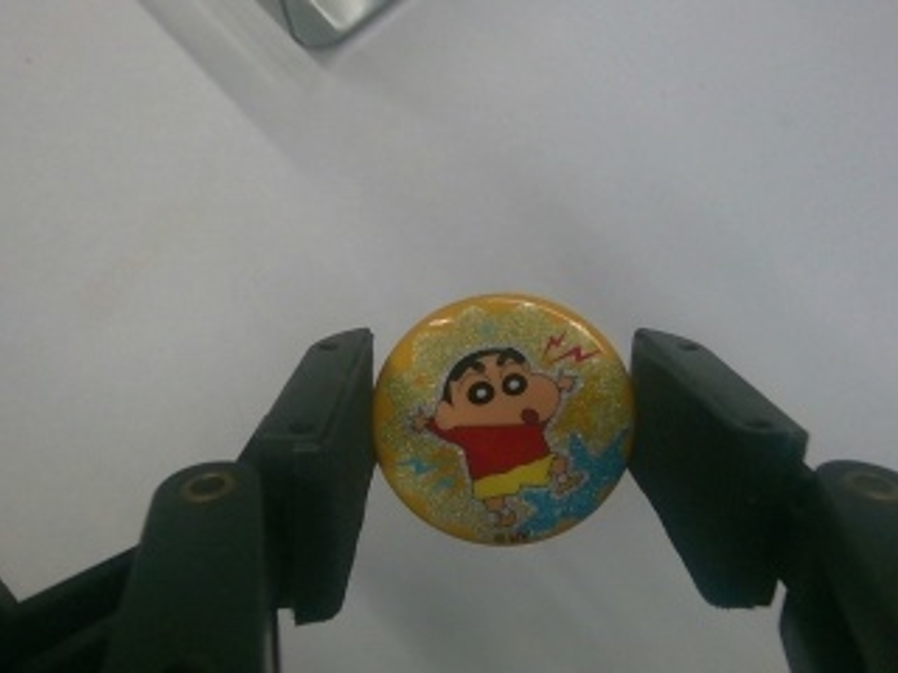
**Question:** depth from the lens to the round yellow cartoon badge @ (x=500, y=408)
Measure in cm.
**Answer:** 8.3 centimetres

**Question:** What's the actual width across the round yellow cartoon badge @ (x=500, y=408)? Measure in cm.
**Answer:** 3.6 centimetres

